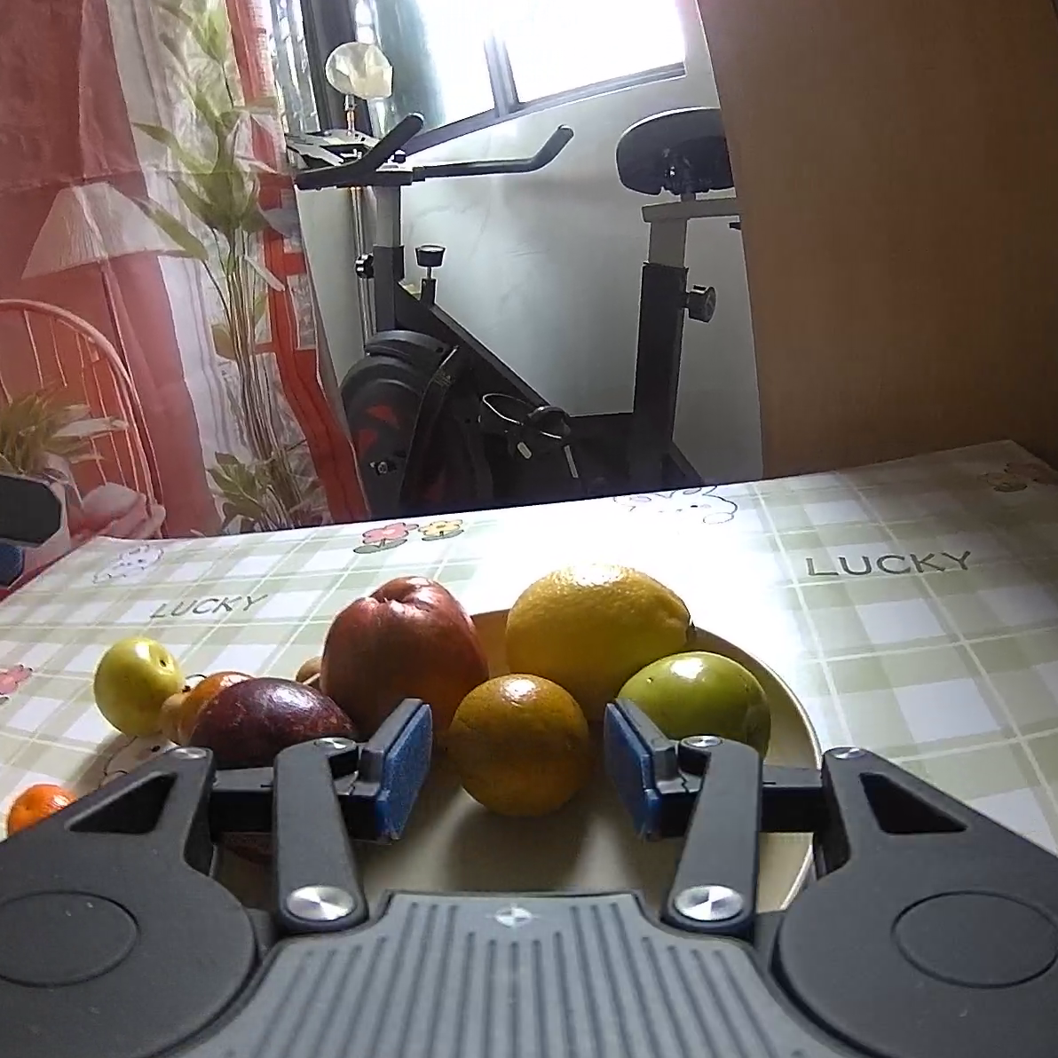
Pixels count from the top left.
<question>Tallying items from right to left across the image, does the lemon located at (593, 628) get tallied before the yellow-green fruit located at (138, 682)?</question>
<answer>yes</answer>
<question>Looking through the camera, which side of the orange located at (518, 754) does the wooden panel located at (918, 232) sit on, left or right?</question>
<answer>right</answer>
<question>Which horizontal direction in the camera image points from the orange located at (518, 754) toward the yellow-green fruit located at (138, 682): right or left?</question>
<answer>left</answer>
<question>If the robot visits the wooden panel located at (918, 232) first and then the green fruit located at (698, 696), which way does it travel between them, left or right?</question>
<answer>left</answer>
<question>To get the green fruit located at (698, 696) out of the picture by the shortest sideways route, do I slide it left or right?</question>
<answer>right</answer>
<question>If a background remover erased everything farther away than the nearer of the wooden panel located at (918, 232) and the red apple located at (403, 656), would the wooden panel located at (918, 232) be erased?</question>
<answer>yes</answer>
